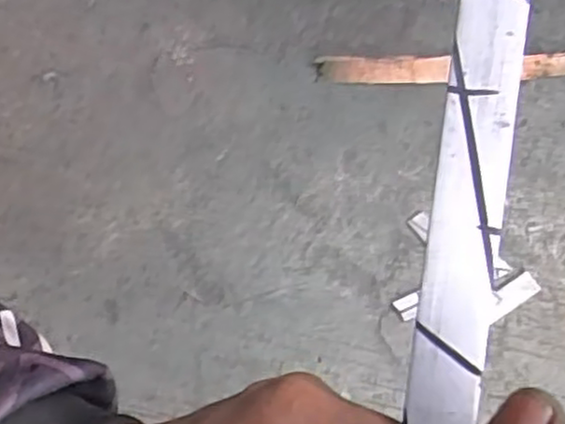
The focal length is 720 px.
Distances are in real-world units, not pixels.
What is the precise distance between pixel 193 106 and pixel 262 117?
0.274 feet

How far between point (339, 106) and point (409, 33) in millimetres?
142

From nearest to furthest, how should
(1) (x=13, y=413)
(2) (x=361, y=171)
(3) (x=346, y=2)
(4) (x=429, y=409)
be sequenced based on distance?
(4) (x=429, y=409)
(1) (x=13, y=413)
(2) (x=361, y=171)
(3) (x=346, y=2)

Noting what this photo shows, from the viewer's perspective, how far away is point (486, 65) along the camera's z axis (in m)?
0.202

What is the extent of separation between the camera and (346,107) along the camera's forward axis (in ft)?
2.788

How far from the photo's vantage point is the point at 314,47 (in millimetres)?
884

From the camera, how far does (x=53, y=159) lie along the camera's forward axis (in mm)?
828

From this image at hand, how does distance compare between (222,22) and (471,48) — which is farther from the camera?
(222,22)

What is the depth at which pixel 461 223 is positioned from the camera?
0.655 ft

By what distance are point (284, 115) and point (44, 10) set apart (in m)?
0.363

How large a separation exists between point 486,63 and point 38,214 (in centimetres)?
72.4

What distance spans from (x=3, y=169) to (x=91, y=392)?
65.3cm

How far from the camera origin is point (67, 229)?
822 millimetres

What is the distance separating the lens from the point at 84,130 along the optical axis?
0.857m

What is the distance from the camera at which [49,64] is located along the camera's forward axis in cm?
89.7

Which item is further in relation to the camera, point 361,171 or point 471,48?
point 361,171

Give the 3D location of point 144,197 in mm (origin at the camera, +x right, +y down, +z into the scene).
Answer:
(-154, -16, 802)

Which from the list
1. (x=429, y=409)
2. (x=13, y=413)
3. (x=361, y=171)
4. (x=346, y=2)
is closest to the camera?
(x=429, y=409)

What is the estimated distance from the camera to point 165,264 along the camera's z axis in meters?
0.783

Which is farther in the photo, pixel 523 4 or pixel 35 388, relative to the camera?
pixel 35 388

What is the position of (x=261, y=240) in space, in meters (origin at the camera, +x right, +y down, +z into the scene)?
(-0.024, 0.031, 0.792)

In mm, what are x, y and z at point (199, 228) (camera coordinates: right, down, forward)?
(-92, 18, 797)

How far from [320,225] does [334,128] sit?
4.94 inches
